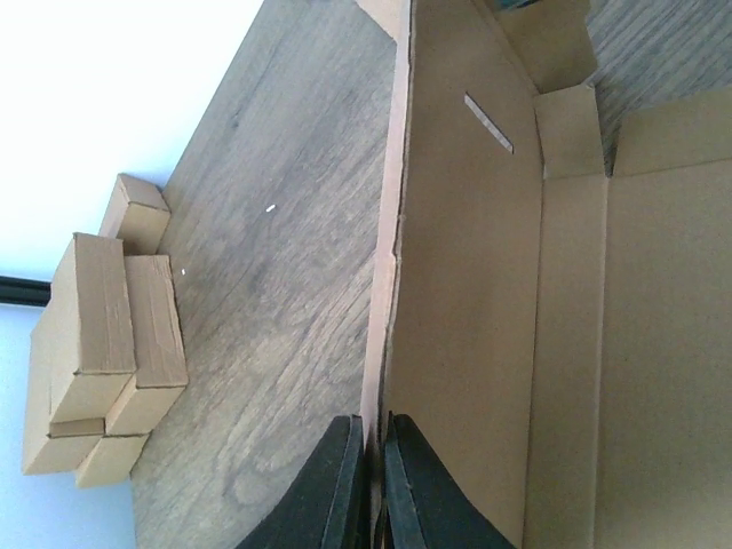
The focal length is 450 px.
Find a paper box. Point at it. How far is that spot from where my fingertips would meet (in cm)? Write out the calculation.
Where the fingertips would meet: pixel (373, 441), depth ≈ 9.5 cm
Paper box: pixel (87, 332), depth ≈ 43.4 cm
Ahead = object depth − fingertip depth = 43.4 − 9.5 = 33.9 cm
Right of the fingertips ≈ -27.7 cm
Down from the fingertips ≈ 1.8 cm
Straight-line distance = √(ahead² + right² + down²) = √(33.9² + (-27.7)² + 1.8²) = 43.8 cm
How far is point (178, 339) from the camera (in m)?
0.493
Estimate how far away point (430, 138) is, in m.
0.130
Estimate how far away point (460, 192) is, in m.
0.147
